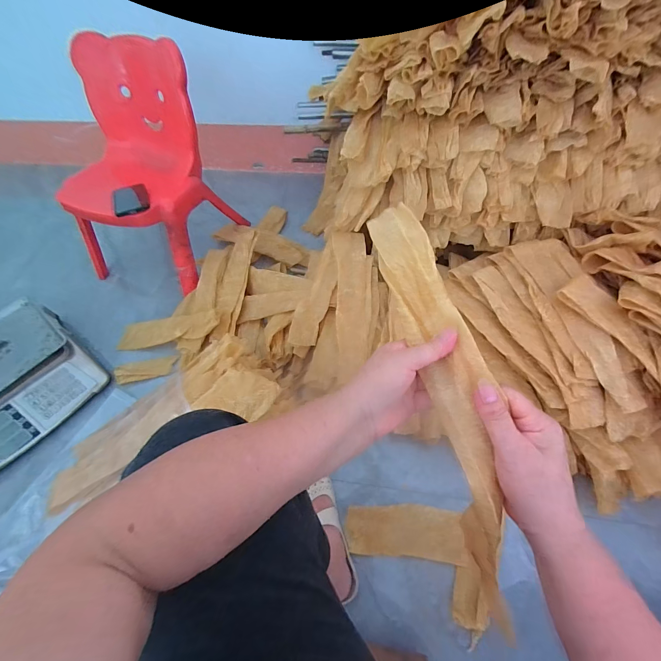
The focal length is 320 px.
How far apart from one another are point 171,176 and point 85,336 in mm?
506

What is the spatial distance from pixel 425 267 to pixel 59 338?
0.913 metres

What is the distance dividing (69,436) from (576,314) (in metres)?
1.148

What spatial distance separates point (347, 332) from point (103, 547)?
1.913 ft

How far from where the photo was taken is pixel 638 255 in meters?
0.642

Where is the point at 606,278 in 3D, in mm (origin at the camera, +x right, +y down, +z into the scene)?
(582, -110, 681)

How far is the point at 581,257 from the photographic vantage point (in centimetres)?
68.5

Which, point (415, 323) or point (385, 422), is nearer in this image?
point (385, 422)

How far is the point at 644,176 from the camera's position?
0.692m

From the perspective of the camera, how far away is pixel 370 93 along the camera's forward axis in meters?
0.690

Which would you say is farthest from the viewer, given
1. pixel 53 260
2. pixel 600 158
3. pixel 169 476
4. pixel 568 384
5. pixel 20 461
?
pixel 53 260

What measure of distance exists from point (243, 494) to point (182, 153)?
0.924 meters

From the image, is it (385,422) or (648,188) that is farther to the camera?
(648,188)

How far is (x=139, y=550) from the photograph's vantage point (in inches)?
8.30

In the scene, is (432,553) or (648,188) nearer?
(432,553)

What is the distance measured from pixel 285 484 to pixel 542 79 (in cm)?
88.0

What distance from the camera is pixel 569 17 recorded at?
53.5 centimetres

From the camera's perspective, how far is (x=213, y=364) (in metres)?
0.647

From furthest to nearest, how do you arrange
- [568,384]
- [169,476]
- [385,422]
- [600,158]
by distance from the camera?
[600,158]
[568,384]
[385,422]
[169,476]

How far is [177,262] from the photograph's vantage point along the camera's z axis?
2.900 feet

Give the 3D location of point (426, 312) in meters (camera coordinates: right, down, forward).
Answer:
(0.099, -0.019, 0.332)

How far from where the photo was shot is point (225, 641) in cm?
26.2

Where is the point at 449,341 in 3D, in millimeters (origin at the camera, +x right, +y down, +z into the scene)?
(112, 11, 304)
